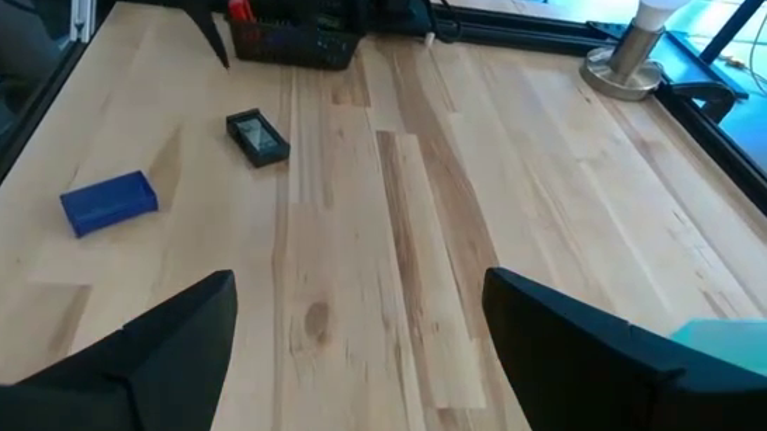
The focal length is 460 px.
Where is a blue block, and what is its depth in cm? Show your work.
Location: (110, 201)
Edge pixels: (102, 181), (117, 224)
Size in pixels = √((117 − 102)² + (224 − 181)²) = 46 px
Real size ≈ 3.6 cm
Depth = focal length × real size / size in pixels = 460 × 3.6 / 46 = 36.0 cm
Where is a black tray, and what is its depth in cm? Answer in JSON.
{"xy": [288, 41], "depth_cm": 50.4}
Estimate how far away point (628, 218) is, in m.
0.438
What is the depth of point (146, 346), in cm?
6.7
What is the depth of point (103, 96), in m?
0.448
